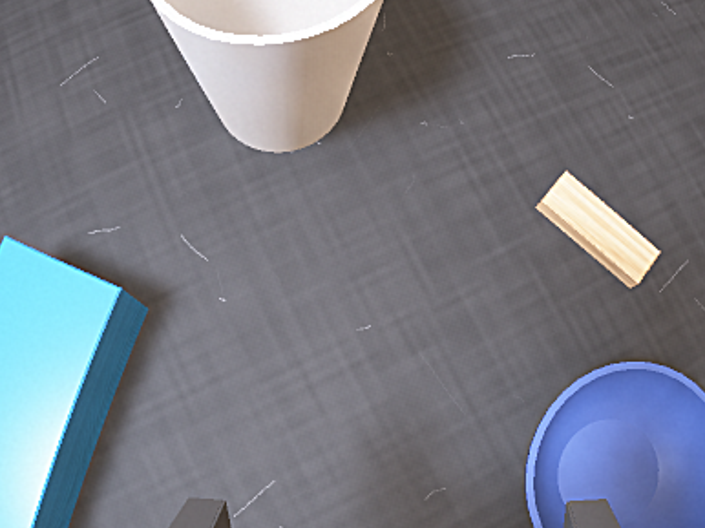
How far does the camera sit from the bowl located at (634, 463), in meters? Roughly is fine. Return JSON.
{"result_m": 0.27}
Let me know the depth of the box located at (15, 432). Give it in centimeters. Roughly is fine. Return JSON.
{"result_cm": 23}
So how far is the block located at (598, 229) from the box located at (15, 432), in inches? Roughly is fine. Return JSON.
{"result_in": 10}
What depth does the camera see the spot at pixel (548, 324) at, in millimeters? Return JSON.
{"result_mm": 292}
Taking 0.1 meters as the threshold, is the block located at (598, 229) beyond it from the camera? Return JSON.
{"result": true}
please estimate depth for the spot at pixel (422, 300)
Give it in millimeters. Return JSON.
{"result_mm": 292}
